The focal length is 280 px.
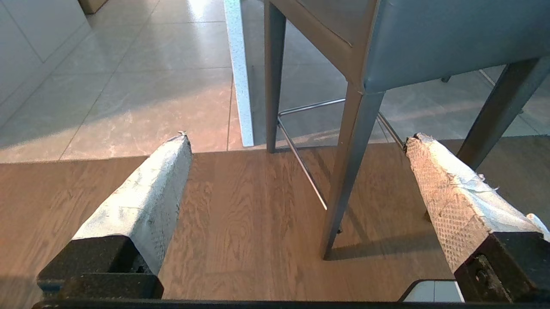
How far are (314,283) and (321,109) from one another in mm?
699

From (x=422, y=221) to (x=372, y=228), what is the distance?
15.4cm

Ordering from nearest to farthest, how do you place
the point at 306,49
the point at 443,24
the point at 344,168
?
the point at 443,24 → the point at 344,168 → the point at 306,49

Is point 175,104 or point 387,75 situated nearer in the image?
point 387,75

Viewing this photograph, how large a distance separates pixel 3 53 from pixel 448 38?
1583mm

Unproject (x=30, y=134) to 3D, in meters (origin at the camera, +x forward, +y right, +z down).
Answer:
(1.070, -0.957, -0.094)

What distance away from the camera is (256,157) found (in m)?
0.983

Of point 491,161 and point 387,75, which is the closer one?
point 387,75

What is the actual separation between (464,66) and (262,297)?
2.073 ft

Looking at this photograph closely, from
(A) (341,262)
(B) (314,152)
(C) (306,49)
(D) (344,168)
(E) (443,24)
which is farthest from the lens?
(C) (306,49)

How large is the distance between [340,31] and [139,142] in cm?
90.0

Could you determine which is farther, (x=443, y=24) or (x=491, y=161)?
(x=491, y=161)

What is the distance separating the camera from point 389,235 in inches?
31.04

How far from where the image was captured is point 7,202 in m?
0.865

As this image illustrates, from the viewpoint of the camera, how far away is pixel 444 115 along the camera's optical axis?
1.135m

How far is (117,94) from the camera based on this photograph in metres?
1.240

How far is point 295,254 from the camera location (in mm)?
752

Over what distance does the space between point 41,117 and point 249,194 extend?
3.172ft

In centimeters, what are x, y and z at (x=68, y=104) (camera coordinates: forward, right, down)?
(119.5, -90.4, -23.6)

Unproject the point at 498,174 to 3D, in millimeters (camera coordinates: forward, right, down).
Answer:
(934, 747, 52)

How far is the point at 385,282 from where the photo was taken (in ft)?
2.309

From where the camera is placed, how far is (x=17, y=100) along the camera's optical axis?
117.7 cm

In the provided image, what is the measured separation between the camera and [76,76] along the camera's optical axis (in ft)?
4.421
